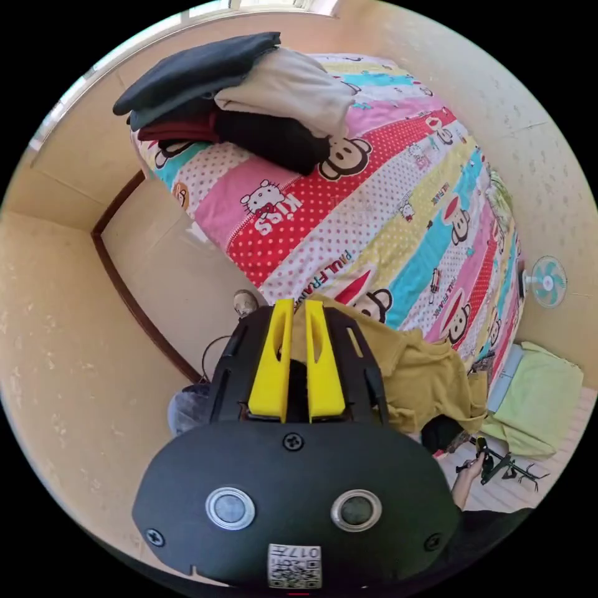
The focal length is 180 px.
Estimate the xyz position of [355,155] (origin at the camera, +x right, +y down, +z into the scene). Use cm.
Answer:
(13.4, -37.0, 32.8)

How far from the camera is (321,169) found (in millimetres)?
321

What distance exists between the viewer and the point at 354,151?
0.327 metres

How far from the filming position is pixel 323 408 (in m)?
0.061

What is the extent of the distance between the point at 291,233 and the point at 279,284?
10.1cm

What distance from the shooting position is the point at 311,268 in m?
0.322

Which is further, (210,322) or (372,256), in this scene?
(210,322)

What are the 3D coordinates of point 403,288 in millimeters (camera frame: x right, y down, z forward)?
(252, -41, 388)

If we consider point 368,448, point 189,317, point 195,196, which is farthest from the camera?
point 189,317

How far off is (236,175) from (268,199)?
0.297ft

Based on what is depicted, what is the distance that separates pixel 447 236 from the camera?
417mm

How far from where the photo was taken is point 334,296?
0.345 meters

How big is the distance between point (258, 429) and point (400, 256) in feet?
1.457

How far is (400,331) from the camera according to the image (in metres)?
0.398

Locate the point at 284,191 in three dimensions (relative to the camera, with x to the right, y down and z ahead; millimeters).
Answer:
(-32, -226, 307)

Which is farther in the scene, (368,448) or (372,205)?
(372,205)

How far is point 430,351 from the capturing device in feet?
1.276

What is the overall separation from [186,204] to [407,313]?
0.584 m

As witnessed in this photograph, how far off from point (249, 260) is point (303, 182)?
19.9 centimetres

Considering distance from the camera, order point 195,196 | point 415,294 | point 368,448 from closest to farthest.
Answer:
point 368,448 < point 195,196 < point 415,294

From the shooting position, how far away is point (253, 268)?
1.071ft

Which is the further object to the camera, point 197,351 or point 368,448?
point 197,351

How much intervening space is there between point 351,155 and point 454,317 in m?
0.575
